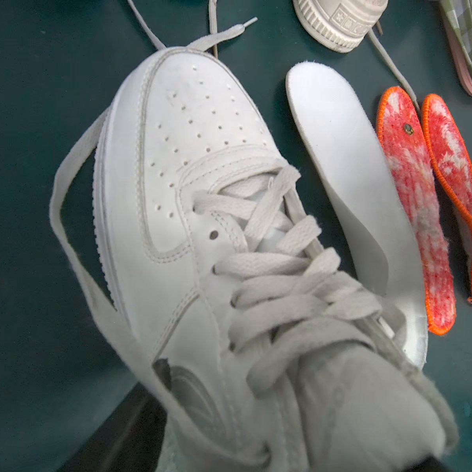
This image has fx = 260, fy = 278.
Of the white insole and the orange insoles, the lower depth value goes to the white insole.
Tip to tip, the white insole measures about 24.6cm.
The sneaker appears at a camera distance of 11.8cm.
As the crow flies, the sneaker near (x=190, y=172) to the white insole near (x=335, y=164) is 12.1cm.
